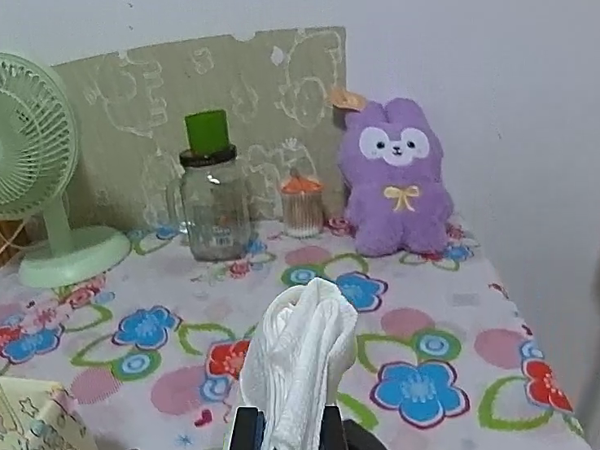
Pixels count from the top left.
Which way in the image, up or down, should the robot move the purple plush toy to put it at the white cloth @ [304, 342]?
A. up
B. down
B

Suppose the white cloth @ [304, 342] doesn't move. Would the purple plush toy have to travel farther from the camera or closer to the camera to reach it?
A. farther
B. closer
B

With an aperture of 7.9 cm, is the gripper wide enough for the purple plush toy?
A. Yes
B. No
B

